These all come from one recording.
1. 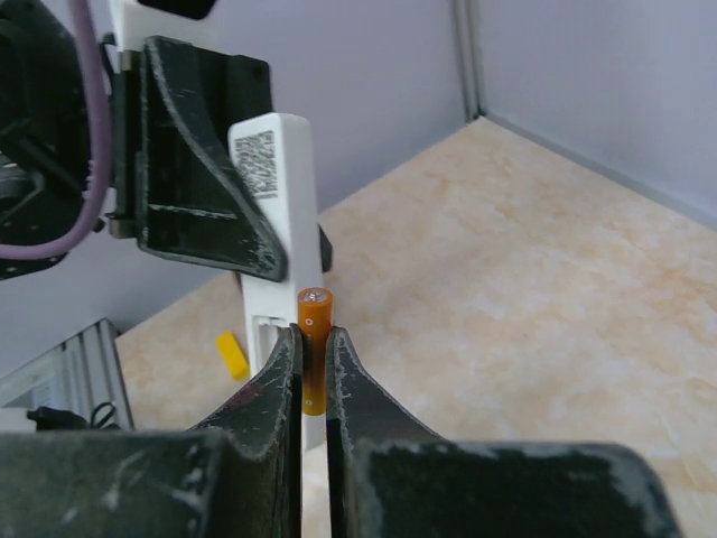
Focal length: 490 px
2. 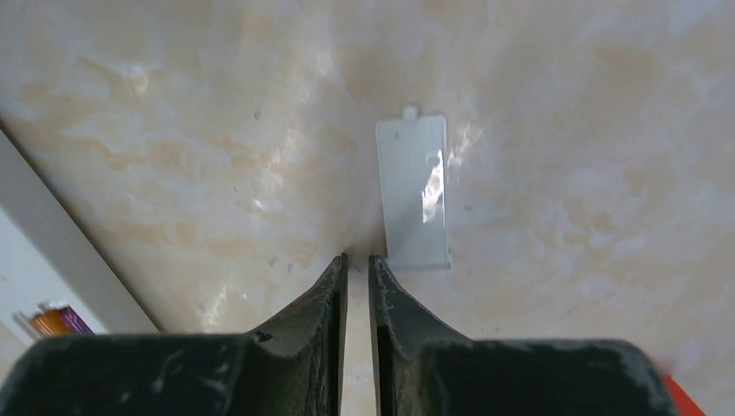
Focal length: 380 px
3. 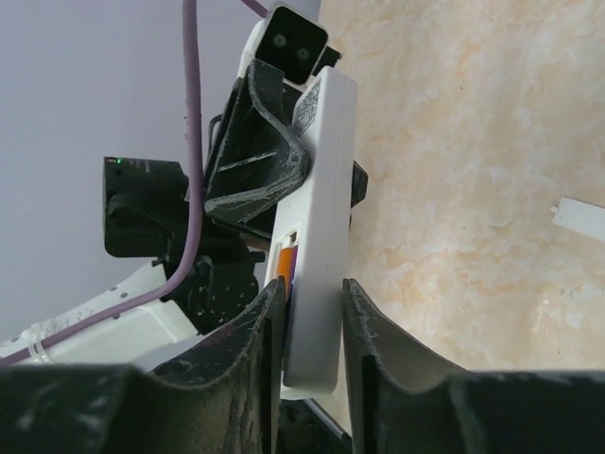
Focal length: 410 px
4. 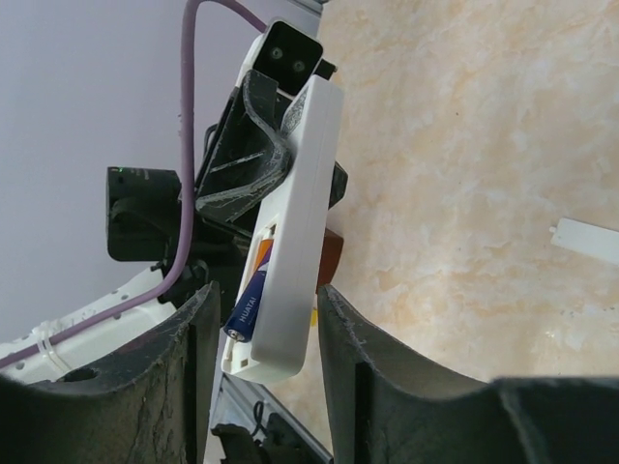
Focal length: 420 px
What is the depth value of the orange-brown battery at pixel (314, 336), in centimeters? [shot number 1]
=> about 13.5 centimetres
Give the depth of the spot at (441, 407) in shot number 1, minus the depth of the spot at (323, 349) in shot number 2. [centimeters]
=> 44.3 centimetres
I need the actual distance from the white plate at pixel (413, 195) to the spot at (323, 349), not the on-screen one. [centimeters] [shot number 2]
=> about 7.8 centimetres
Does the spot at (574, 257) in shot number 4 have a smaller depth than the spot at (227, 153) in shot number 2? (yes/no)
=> no
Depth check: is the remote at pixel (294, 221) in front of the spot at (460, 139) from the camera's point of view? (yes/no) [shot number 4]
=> yes
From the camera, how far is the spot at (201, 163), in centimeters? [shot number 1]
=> about 21.9 centimetres
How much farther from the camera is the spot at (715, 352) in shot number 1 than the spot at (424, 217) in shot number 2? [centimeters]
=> 34.1 centimetres
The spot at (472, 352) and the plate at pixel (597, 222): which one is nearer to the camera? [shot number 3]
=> the plate at pixel (597, 222)
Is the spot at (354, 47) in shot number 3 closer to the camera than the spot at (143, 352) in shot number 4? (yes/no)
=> no
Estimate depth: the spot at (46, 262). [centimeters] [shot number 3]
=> about 65.9 centimetres
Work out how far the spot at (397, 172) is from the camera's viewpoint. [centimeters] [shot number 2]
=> about 13.5 centimetres
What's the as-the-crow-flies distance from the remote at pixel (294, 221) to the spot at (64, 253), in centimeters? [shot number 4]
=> about 63.8 centimetres
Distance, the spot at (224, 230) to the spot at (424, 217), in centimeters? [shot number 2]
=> about 7.7 centimetres
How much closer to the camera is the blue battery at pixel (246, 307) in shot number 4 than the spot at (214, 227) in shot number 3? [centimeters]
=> 18.0 centimetres
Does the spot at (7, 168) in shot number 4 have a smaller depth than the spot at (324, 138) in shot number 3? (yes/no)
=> no
